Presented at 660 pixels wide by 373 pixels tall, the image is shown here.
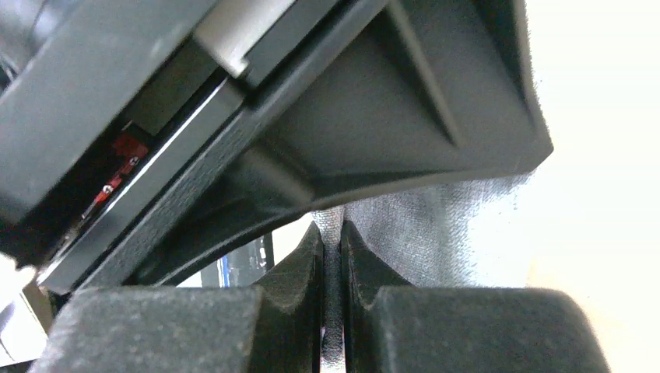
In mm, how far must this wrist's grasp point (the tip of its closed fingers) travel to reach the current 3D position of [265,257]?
117

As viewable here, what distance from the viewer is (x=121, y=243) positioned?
60 millimetres

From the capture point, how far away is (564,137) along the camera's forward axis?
11.0 cm

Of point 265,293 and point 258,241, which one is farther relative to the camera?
point 258,241

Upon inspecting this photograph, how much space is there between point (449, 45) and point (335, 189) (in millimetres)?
41

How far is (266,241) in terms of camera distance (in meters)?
0.249

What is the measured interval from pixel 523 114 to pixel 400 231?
0.199ft

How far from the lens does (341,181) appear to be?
0.080 meters

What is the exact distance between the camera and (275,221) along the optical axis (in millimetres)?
71

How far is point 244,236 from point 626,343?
118mm

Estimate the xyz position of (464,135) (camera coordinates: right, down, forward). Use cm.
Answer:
(3.4, -1.5, 8.9)

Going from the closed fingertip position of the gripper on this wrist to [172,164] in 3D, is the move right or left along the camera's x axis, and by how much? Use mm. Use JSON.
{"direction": "left", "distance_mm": 26}

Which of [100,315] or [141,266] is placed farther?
[141,266]

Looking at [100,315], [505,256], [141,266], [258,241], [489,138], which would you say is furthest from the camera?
[258,241]

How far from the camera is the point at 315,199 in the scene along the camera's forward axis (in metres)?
0.076

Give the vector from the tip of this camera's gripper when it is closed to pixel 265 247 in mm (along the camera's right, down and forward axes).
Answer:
(-51, 26, 100)

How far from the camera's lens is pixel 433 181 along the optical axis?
0.092m

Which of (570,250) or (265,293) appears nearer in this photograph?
(265,293)

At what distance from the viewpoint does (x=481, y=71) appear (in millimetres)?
81

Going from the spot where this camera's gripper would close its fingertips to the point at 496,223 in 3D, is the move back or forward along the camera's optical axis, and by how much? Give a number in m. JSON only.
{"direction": "back", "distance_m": 0.037}

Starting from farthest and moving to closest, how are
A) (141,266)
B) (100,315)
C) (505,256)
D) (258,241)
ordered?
(258,241)
(505,256)
(141,266)
(100,315)

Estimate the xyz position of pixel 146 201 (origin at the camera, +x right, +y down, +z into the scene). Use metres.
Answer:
(-0.033, 0.002, 0.058)

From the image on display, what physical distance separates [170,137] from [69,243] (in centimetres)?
2.8

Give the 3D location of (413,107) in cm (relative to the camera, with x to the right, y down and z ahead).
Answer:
(1.8, -2.0, 8.0)

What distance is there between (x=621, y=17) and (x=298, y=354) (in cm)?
12.6

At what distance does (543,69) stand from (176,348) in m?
0.130

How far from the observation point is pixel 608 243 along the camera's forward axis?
0.339 feet
